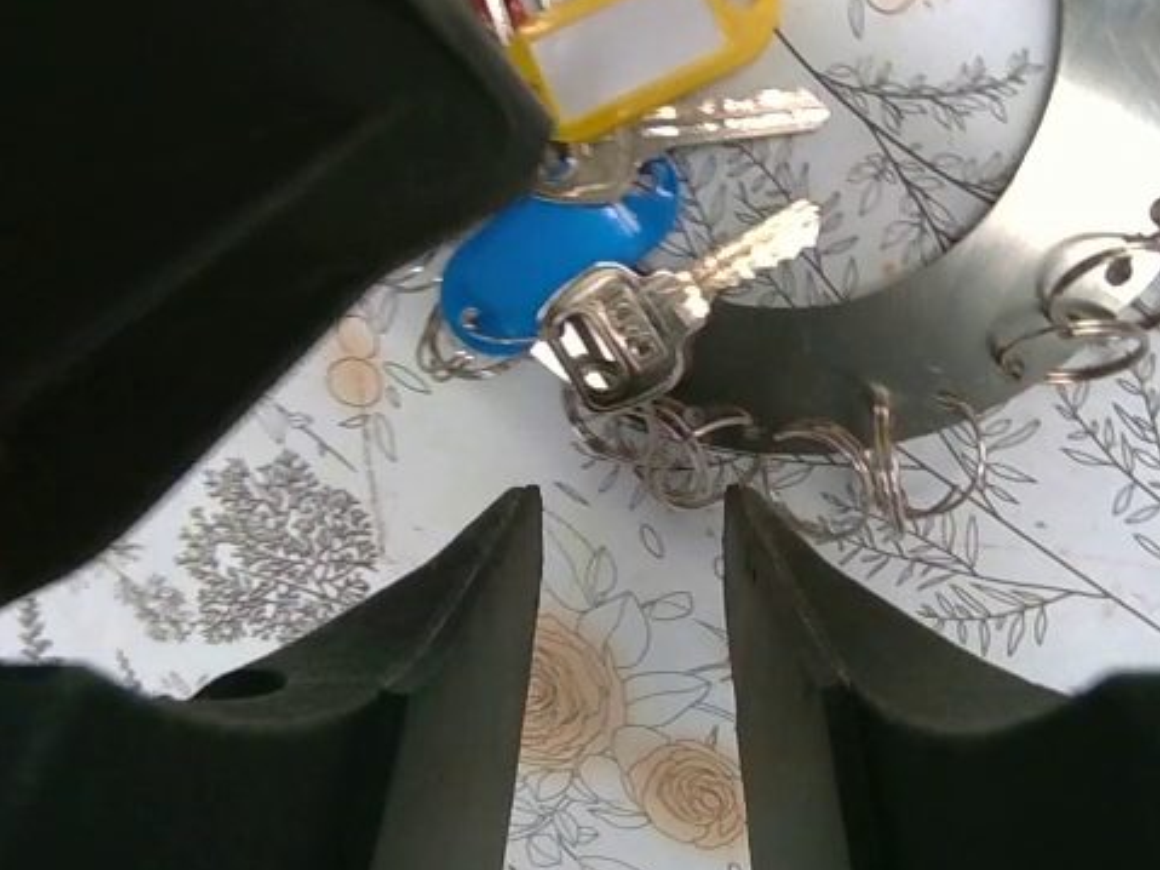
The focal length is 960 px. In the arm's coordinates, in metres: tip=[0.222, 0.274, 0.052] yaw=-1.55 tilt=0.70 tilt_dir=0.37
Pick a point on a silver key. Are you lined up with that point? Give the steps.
Silver key: pixel (618, 328)
Going straight down, the gripper lands at: (684, 444)
Gap right in the picture: about -0.008 m
Gap up in the picture: about 0.024 m
Picture right, in the arm's axes = (cos(yaw), sin(yaw)) = (cos(-1.55), sin(-1.55)) = (0.021, -1.000)
Picture up, in the arm's axes = (-sin(yaw), cos(yaw)) = (1.000, 0.021)
Move = gap right * picture right + gap up * picture up = -0.008 * (0.021, -1.000) + 0.024 * (1.000, 0.021) = (0.024, 0.009) m
Goal = tip + move = (0.222, 0.274) + (0.024, 0.009) = (0.246, 0.283) m
Length of the move = sqrt(0.024^2 + 0.009^2) = 0.026 m
Lined up (within 0.02 m)? 0.026 >= 0.02, so no
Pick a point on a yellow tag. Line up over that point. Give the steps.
Yellow tag: pixel (688, 18)
Going straight down, the gripper lands at: (684, 444)
Gap right in the picture: about 0.003 m
Gap up in the picture: about 0.076 m
Picture right, in the arm's axes = (cos(yaw), sin(yaw)) = (cos(-1.55), sin(-1.55)) = (0.021, -1.000)
Picture up, in the arm's axes = (-sin(yaw), cos(yaw)) = (1.000, 0.021)
Move = gap right * picture right + gap up * picture up = 0.003 * (0.021, -1.000) + 0.076 * (1.000, 0.021) = (0.076, -0.001) m
Goal = tip + move = (0.222, 0.274) + (0.076, -0.001) = (0.298, 0.273) m
Length of the move = sqrt(0.076^2 + (-0.001)^2) = 0.076 m
Lined up before the move (within 0.02 m)? 0.076 >= 0.02, so no
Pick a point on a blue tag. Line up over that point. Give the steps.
Blue tag: pixel (504, 272)
Going straight down, the gripper lands at: (684, 444)
Gap right in the picture: about -0.028 m
Gap up in the picture: about 0.035 m
Picture right, in the arm's axes = (cos(yaw), sin(yaw)) = (cos(-1.55), sin(-1.55)) = (0.021, -1.000)
Picture up, in the arm's axes = (-sin(yaw), cos(yaw)) = (1.000, 0.021)
Move = gap right * picture right + gap up * picture up = -0.028 * (0.021, -1.000) + 0.035 * (1.000, 0.021) = (0.034, 0.029) m
Goal = tip + move = (0.222, 0.274) + (0.034, 0.029) = (0.256, 0.303) m
Length of the move = sqrt(0.034^2 + 0.029^2) = 0.045 m
Lined up before the move (within 0.02 m)? 0.045 >= 0.02, so no
